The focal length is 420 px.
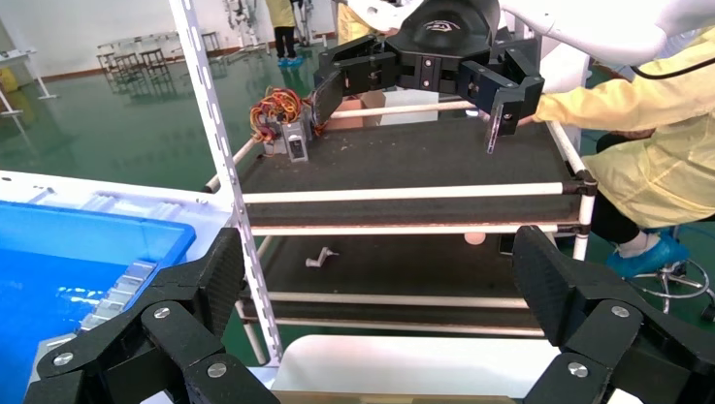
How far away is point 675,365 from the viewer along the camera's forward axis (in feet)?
0.306

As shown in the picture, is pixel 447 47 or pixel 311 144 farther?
pixel 311 144

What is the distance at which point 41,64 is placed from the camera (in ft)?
17.646

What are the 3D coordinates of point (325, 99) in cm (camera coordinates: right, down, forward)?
(-2.1, -6.8, 28.3)

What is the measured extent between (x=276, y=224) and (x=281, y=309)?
1.116 feet

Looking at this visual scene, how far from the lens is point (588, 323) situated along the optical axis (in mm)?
100

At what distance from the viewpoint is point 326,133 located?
5.707ft

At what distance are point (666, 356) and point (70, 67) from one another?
22.121 ft

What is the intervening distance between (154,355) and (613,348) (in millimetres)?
105

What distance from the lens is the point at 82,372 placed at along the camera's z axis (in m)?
0.086

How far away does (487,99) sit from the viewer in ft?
0.931

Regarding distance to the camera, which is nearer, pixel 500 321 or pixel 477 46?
pixel 477 46

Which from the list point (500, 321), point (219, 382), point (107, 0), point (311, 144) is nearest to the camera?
point (219, 382)

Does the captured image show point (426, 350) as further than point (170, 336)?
Yes

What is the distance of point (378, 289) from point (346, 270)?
0.159 meters

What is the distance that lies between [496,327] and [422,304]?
0.225 m

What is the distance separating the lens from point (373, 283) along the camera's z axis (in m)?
1.425

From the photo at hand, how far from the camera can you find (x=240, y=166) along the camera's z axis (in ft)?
5.002

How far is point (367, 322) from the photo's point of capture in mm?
1303

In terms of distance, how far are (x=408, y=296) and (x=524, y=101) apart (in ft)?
3.668

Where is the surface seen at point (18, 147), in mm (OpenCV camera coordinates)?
(-3052, -490, 3753)

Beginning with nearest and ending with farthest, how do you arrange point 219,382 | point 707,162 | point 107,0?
1. point 219,382
2. point 707,162
3. point 107,0

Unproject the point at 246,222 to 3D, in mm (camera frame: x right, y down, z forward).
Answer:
(-180, 33, 683)
